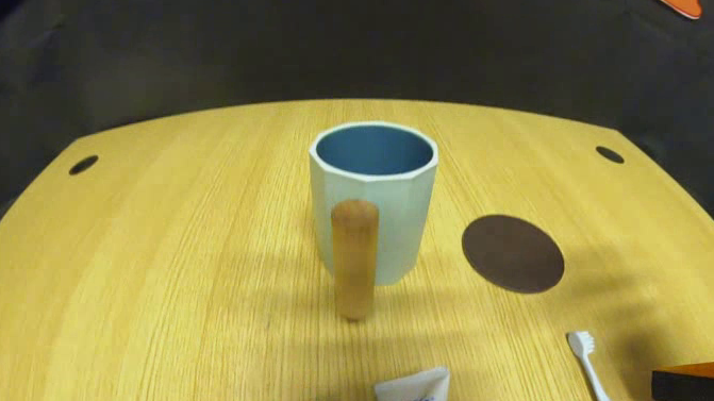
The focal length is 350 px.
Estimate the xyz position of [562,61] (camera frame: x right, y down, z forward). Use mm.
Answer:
(329, -294, 463)

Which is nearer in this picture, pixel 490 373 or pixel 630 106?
pixel 490 373

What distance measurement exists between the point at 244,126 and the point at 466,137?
12.17 inches

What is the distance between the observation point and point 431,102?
549 millimetres

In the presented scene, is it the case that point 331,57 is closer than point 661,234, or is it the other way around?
point 661,234

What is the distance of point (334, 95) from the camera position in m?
0.557

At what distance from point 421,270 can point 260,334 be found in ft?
0.420

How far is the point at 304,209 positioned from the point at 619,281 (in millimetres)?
300

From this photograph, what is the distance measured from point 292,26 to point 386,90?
20.2 centimetres

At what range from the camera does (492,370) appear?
0.173 meters

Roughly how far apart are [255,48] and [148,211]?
1.099 feet

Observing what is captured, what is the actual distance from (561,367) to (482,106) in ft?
1.655

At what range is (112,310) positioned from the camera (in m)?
0.209

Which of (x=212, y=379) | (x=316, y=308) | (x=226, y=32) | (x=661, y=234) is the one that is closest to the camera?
(x=212, y=379)

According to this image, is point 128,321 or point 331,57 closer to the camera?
point 128,321

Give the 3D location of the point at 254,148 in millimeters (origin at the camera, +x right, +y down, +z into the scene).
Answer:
(-126, -77, 405)

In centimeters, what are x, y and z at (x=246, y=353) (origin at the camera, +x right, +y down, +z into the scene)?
(-7.3, 10.5, 18.6)

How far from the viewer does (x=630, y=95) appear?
1.569ft

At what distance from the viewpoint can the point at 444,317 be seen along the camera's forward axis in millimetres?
209

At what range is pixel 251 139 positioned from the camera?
0.426 m

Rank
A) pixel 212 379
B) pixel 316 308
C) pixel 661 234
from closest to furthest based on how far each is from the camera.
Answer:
pixel 212 379 → pixel 316 308 → pixel 661 234

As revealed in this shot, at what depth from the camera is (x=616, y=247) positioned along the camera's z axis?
0.273m

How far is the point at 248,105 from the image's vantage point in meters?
0.531
